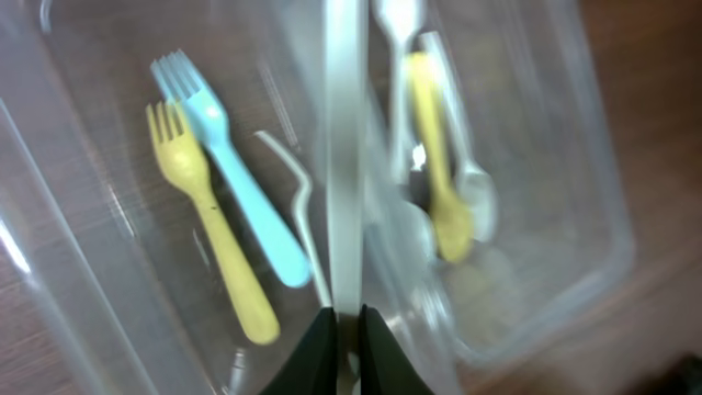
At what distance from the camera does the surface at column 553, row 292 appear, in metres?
I'd estimate 0.321 metres.

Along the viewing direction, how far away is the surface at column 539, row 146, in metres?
Around 0.314 metres.

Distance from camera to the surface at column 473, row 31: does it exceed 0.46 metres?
No.

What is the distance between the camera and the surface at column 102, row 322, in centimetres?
20.7 centimetres.

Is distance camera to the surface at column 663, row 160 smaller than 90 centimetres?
Yes.

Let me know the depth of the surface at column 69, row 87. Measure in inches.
The depth is 7.9 inches.

